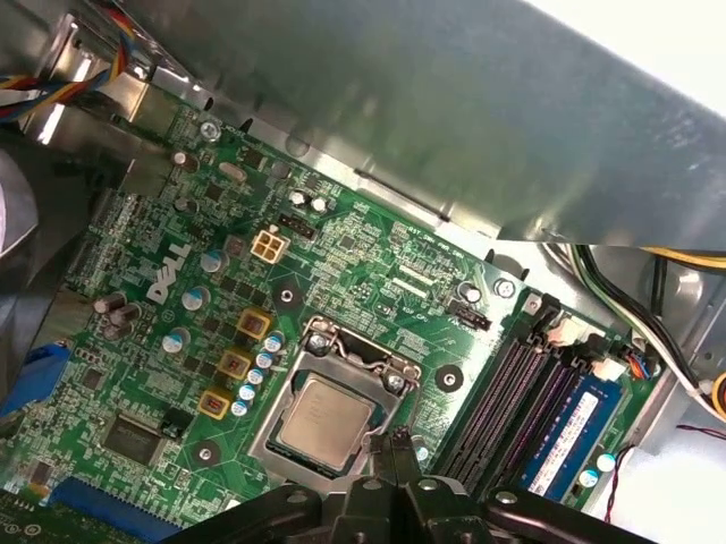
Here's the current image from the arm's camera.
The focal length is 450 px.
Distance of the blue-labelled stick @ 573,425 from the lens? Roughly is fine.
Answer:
17 centimetres
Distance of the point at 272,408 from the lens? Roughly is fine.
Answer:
18 centimetres
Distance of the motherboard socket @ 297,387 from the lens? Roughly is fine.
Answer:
18 centimetres
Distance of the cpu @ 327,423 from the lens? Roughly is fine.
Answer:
18 centimetres
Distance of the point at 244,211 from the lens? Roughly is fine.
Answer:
18 centimetres
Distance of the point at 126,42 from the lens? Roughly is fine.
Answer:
12 centimetres
